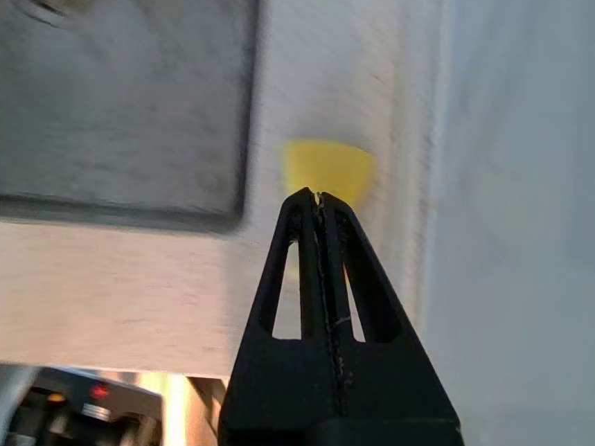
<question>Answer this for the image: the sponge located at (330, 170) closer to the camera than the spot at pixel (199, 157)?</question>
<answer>Yes.</answer>
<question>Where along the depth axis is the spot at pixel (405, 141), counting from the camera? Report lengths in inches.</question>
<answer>Approximately 12.5 inches.</answer>
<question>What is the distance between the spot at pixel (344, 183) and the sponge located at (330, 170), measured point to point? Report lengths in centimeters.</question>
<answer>Approximately 1.4 centimeters.</answer>
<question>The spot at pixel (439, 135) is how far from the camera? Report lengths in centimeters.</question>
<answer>Approximately 30.0 centimeters.</answer>
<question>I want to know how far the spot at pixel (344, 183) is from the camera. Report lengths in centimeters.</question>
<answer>Approximately 31.9 centimeters.</answer>
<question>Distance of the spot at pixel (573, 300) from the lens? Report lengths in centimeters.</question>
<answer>Approximately 31.5 centimeters.</answer>
